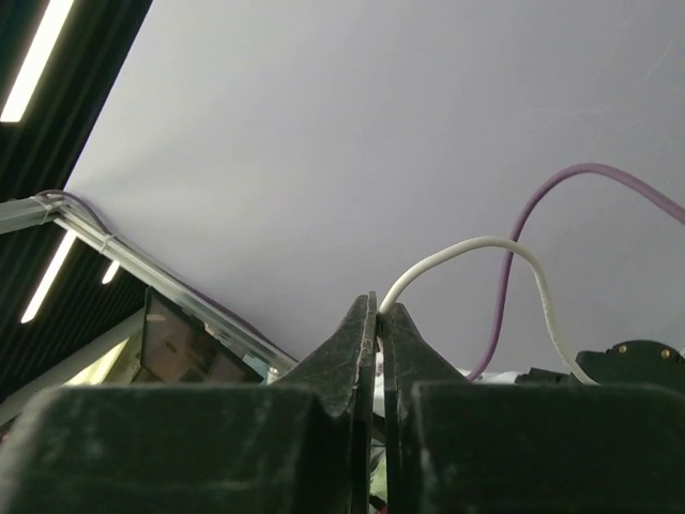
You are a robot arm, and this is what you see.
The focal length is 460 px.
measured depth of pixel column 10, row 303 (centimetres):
338
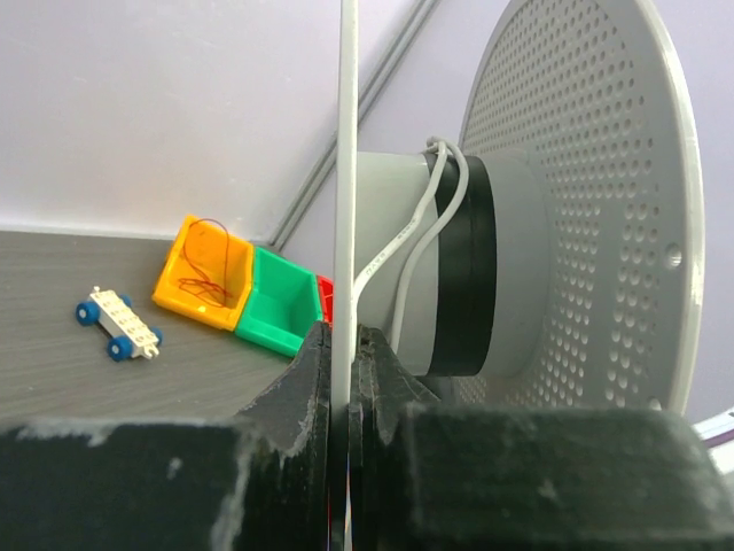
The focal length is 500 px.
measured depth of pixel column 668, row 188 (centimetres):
10
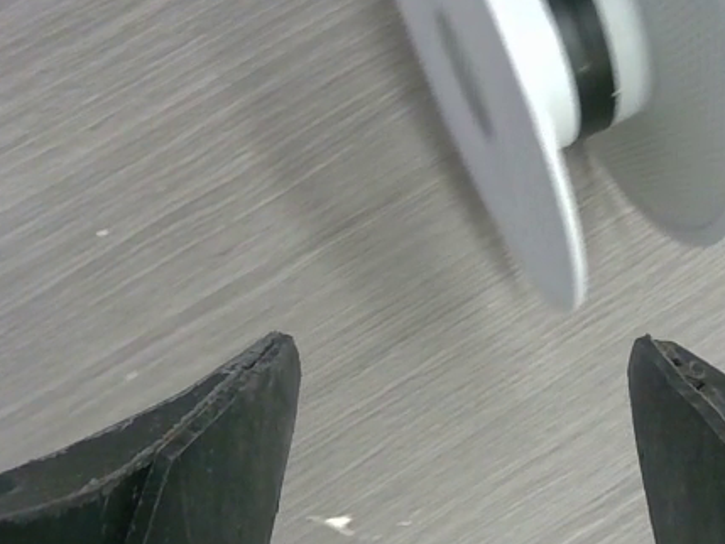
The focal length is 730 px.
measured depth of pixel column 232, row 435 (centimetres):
11
